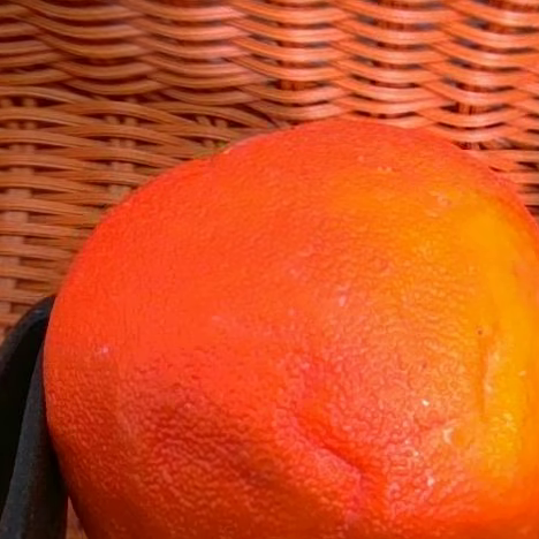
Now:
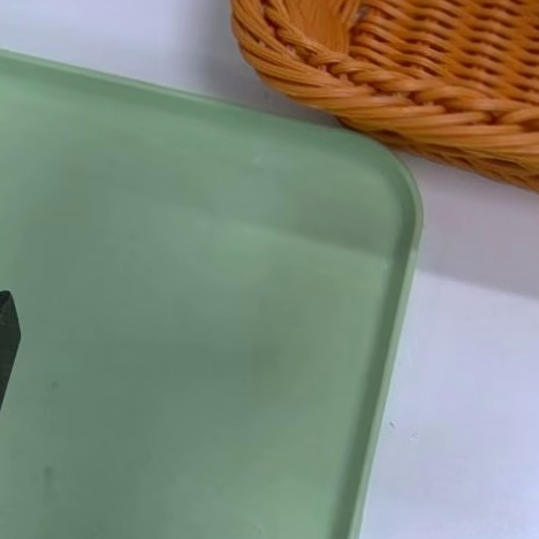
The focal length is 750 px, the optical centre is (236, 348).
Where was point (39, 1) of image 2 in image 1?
out of view
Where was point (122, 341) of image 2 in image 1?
out of view
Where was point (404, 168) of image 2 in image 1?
out of view
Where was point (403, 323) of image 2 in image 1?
out of view
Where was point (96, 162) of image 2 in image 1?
out of view
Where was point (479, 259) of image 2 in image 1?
out of view
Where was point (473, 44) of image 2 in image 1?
hidden
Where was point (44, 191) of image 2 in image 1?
out of view
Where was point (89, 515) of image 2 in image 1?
out of view
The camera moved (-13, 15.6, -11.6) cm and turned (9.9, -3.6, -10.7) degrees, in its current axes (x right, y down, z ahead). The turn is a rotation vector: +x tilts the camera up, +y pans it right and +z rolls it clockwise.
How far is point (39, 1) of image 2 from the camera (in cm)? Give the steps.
In image 1: out of view, so can't triangulate
Depth ≈ 31.3 cm
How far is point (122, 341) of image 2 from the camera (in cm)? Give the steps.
In image 1: out of view, so can't triangulate
Depth ≈ 27.9 cm
